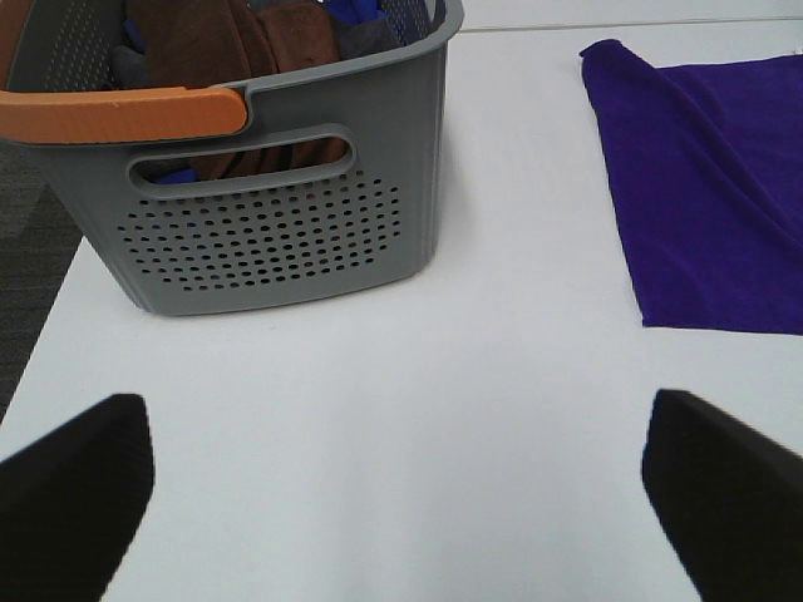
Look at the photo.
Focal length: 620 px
**How should the jaws travel relative to themselves to get to the orange handle @ [119, 112]? (in mm)**
left by 134 / up by 38 / forward by 215

